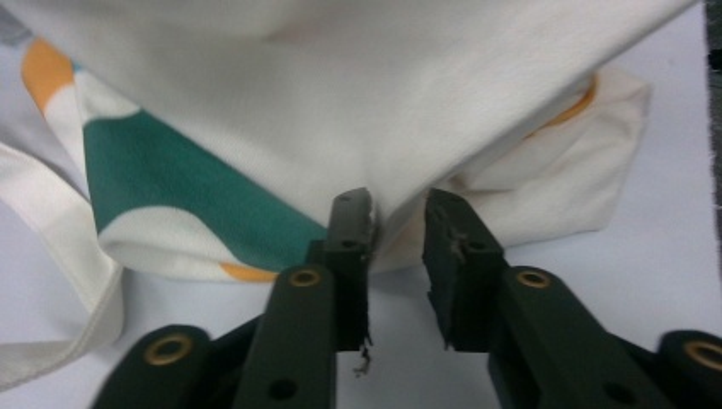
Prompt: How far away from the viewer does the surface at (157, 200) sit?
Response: 5.3 inches.

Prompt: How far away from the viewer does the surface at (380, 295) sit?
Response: 5.7 inches.

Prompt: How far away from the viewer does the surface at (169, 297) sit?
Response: 5.8 inches.

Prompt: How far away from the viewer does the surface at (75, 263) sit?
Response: 6.2 inches.

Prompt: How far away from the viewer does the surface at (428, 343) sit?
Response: 5.3 inches.

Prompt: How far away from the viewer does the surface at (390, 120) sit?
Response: 4.8 inches.

